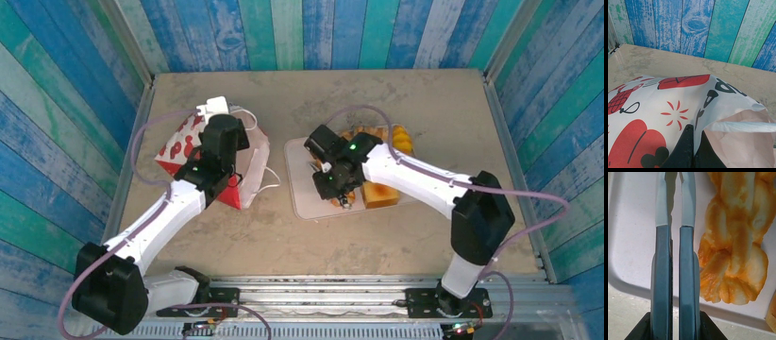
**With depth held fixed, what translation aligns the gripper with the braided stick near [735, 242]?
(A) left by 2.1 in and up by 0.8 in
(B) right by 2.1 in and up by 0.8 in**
B

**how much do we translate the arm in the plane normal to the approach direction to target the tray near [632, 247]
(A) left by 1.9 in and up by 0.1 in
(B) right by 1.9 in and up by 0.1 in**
A

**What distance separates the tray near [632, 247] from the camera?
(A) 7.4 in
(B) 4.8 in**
A

